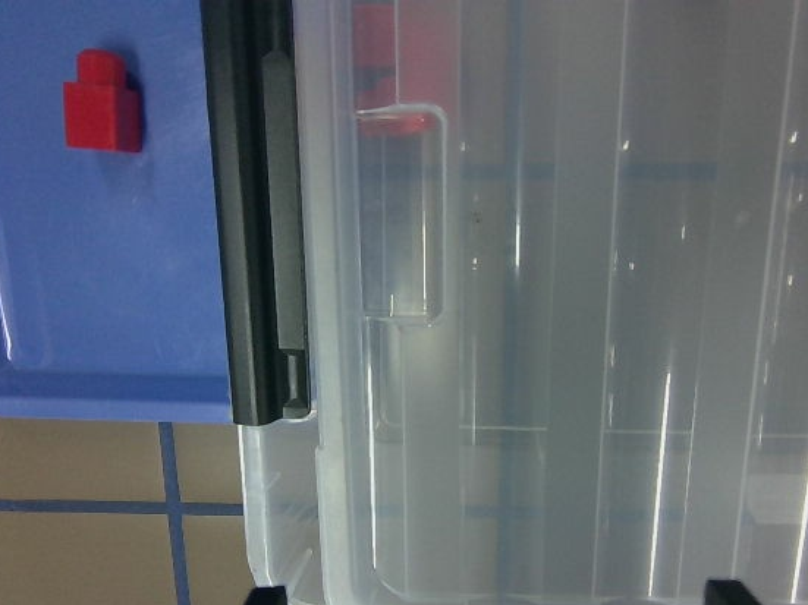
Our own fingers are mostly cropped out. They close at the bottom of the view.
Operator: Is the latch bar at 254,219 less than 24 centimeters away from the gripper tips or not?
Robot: yes
